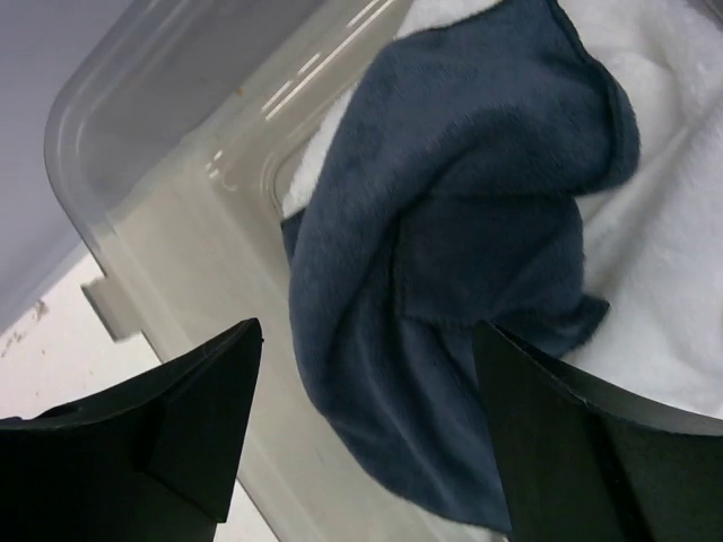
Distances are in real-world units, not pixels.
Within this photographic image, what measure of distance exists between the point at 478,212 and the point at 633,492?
145 mm

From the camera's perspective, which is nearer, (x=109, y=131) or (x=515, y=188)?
(x=515, y=188)

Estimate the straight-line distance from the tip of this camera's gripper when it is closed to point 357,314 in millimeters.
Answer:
70

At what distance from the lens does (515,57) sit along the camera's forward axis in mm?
181

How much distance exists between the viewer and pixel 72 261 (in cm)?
34.7

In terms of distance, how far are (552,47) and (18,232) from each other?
0.339 metres

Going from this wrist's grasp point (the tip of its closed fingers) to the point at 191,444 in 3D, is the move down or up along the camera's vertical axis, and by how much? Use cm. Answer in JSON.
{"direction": "down", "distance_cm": 1.7}

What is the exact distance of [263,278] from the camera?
304mm

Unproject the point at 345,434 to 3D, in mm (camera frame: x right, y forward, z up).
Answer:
(-14, 247, -87)

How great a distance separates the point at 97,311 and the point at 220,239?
0.124 meters

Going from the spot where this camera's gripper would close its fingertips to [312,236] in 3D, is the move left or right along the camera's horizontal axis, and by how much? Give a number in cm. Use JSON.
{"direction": "left", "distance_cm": 2.5}

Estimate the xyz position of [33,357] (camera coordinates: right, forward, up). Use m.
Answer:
(-0.279, 0.364, -0.066)

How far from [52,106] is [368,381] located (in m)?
0.221

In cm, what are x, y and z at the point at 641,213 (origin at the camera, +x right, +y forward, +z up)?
(11.2, 18.2, 2.7)

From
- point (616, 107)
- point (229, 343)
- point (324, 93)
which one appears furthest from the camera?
point (324, 93)

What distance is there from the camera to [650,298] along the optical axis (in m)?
0.182

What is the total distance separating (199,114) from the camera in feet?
0.908

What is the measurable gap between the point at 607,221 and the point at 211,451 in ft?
0.574

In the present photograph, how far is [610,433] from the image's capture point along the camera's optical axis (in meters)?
0.066

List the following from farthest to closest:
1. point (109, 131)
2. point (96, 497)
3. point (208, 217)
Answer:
point (208, 217)
point (109, 131)
point (96, 497)

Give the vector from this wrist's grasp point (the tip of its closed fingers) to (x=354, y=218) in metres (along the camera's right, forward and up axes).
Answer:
(-0.006, 0.040, 0.043)

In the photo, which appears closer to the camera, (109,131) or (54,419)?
(54,419)

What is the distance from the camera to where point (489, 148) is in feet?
0.571

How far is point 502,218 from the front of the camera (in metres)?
0.192

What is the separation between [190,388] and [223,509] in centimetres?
4.2

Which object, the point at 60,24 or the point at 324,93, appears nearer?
the point at 60,24

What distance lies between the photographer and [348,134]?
0.648ft
